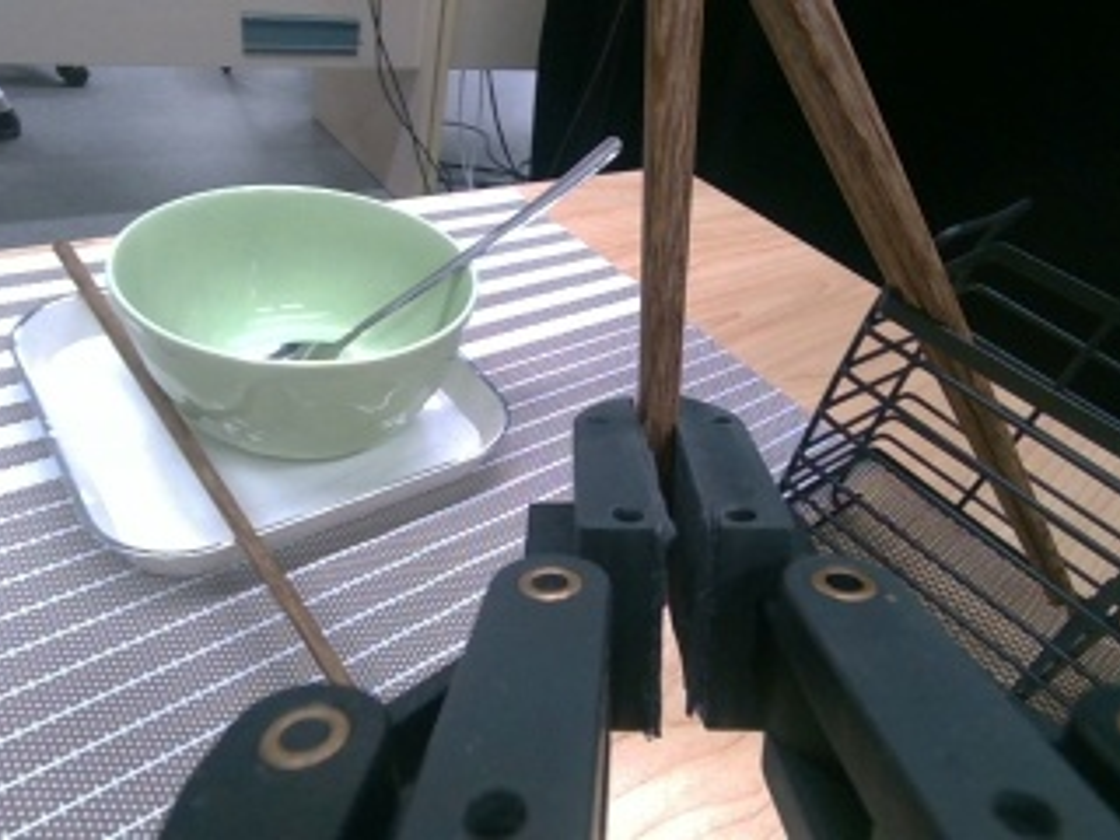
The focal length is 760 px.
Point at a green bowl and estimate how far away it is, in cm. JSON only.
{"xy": [250, 267], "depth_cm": 30.5}
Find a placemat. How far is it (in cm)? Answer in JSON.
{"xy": [47, 673], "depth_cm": 20.7}
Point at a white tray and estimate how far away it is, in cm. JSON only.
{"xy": [145, 498], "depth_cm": 25.5}
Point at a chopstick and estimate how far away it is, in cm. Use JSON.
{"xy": [260, 558], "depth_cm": 22.1}
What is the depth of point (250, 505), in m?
0.262
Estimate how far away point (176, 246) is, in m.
0.279
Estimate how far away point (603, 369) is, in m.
0.377
